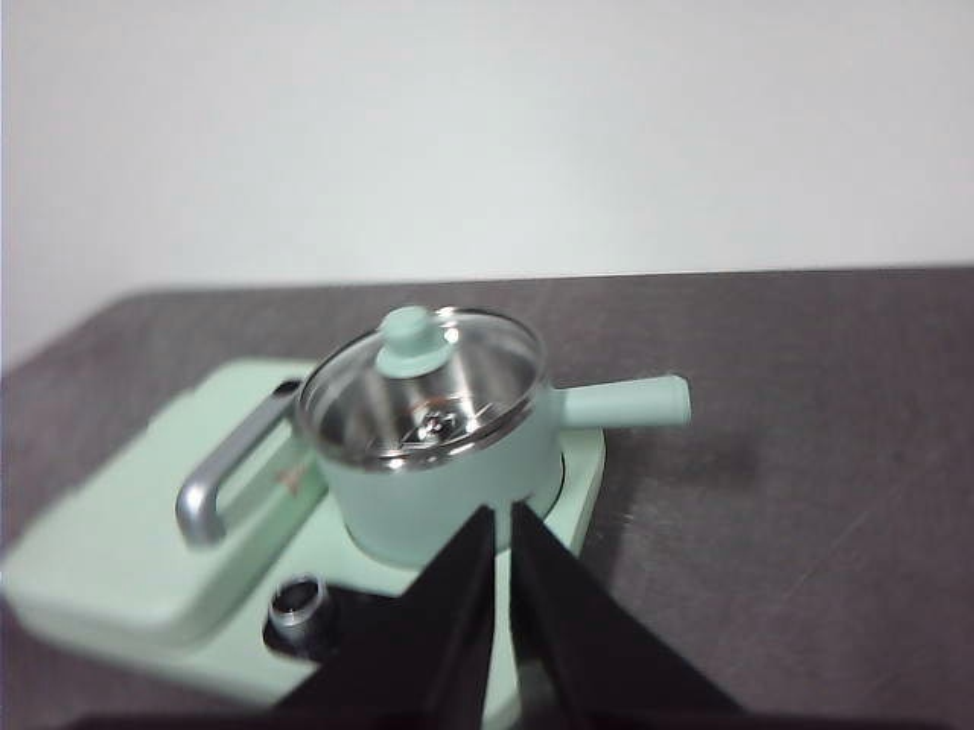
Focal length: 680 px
How far in front of the tool tip does the steamer near (434, 495) sit along the gripper's pointing direction, ignoring sideways offset?
22.0 cm
In the left-right direction, how far is the steamer near (434, 495) from the fingers?
3.6 cm to the left
